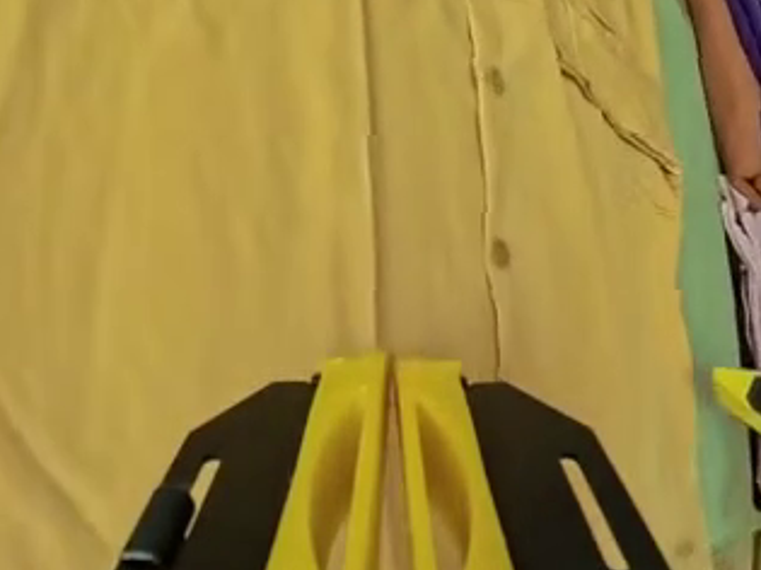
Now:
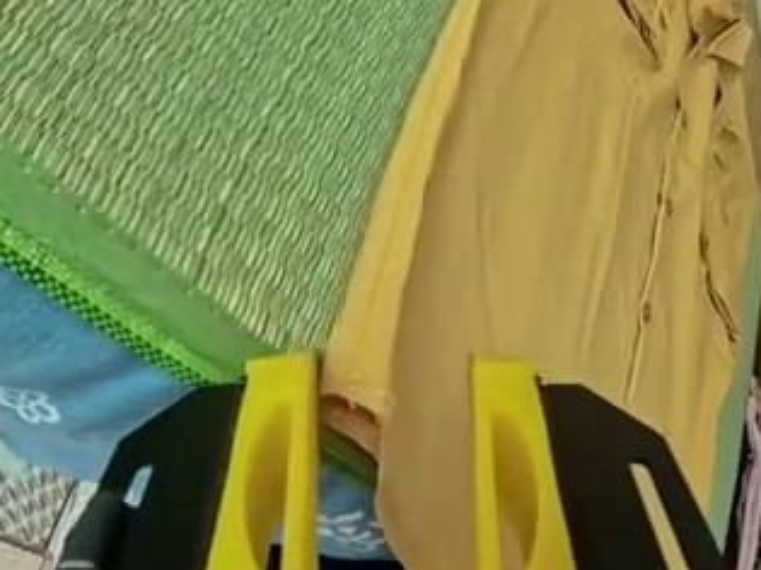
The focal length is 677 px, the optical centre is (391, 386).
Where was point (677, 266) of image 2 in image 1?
[536, 155]
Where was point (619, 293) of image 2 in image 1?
[432, 267]
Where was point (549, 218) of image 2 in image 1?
[201, 300]
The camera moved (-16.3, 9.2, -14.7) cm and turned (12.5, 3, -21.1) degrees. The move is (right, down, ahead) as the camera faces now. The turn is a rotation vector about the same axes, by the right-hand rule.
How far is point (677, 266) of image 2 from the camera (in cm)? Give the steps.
In image 1: (536, 155)
Lens distortion: too large to triangulate
Depth by eye ≈ 60.4 cm
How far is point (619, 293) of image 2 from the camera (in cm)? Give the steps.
In image 1: (432, 267)
Lens distortion: too large to triangulate
Depth by eye ≈ 49.5 cm
